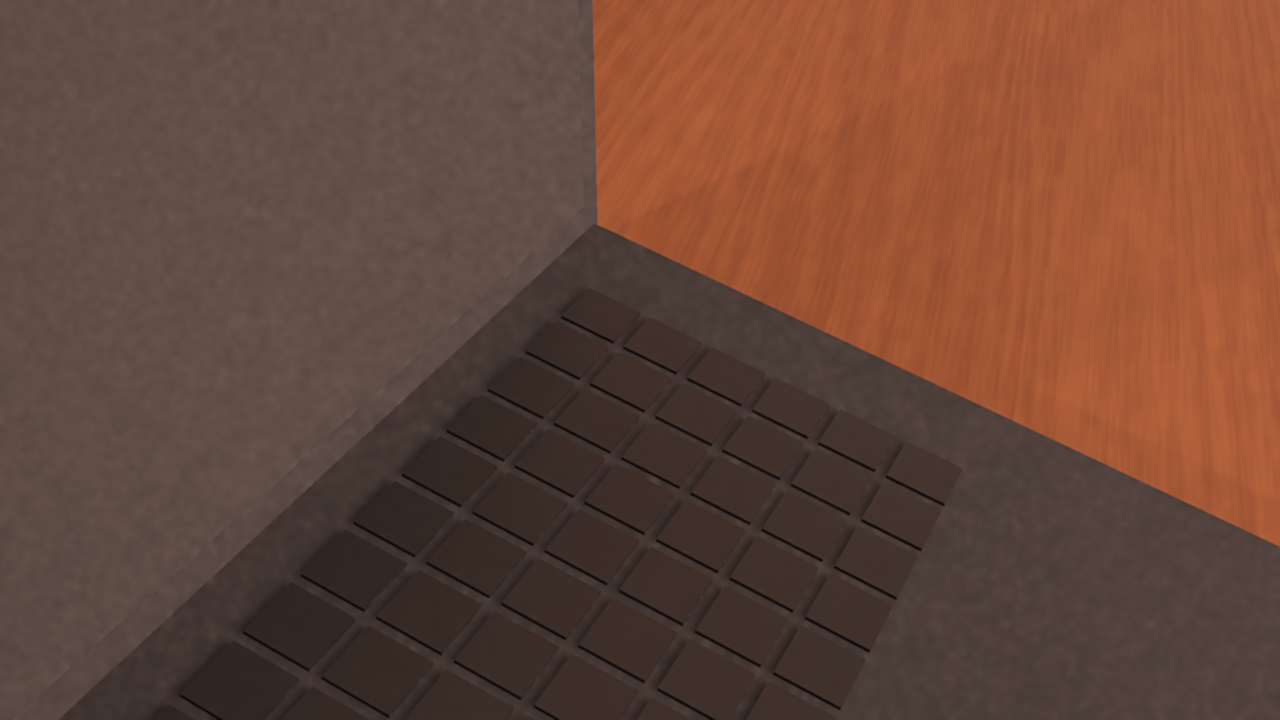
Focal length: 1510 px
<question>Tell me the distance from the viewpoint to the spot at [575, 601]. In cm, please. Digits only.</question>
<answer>32.6</answer>
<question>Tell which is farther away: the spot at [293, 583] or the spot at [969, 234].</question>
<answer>spot at [969, 234]</answer>
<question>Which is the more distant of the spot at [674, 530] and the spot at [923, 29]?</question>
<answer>spot at [923, 29]</answer>
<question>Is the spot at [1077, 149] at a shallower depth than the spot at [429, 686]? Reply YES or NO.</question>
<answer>NO</answer>
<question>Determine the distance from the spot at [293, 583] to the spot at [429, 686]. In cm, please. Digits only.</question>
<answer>3.7</answer>
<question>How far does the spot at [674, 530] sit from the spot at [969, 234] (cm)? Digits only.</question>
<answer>20.1</answer>
